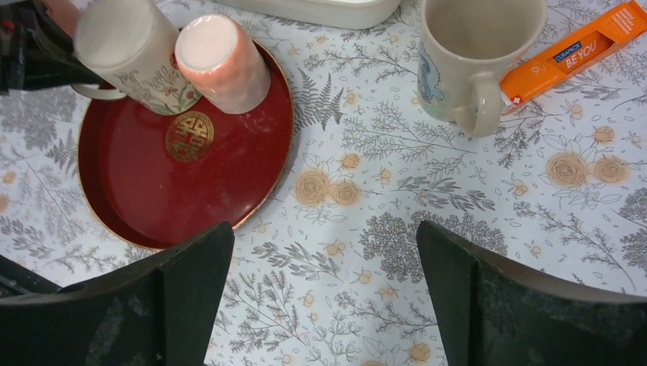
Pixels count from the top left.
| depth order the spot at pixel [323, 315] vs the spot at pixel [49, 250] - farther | spot at pixel [49, 250] |
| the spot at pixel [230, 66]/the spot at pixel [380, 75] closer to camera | spot at pixel [230, 66] |
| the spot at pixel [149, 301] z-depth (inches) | 3 |
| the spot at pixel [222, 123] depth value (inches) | 17 |
